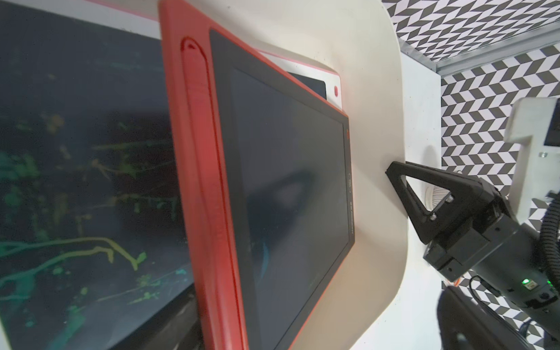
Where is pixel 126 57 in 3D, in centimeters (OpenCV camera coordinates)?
(-8.9, -6.4, 13.8)

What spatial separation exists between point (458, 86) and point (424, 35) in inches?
10.08

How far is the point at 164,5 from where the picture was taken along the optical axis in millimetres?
68

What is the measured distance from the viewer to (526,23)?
422 mm

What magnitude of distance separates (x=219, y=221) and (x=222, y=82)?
0.155ft

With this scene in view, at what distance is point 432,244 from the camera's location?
19.4cm

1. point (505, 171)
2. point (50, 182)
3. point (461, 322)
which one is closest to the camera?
point (461, 322)

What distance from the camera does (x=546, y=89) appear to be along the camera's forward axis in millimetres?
471

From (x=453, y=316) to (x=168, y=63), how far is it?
4.51 inches

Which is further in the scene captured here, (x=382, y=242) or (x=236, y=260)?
(x=382, y=242)

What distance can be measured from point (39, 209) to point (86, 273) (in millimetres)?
38

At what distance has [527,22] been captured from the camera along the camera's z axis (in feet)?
1.366

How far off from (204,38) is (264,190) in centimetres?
5.9

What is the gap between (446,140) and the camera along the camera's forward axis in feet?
2.076

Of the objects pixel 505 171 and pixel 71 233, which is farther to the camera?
pixel 505 171

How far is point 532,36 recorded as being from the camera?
1.495 ft

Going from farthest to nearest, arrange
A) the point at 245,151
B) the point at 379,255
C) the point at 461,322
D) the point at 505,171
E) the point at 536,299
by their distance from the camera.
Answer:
the point at 505,171 > the point at 379,255 > the point at 536,299 > the point at 245,151 > the point at 461,322

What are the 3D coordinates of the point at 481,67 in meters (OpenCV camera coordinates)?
(0.489, -0.243, 0.537)

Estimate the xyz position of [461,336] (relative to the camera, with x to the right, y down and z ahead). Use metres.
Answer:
(0.055, 0.046, 0.065)

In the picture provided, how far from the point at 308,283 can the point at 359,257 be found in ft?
0.409

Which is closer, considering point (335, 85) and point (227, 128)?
point (227, 128)

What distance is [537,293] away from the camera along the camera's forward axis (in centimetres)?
15.9

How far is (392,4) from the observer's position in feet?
1.053
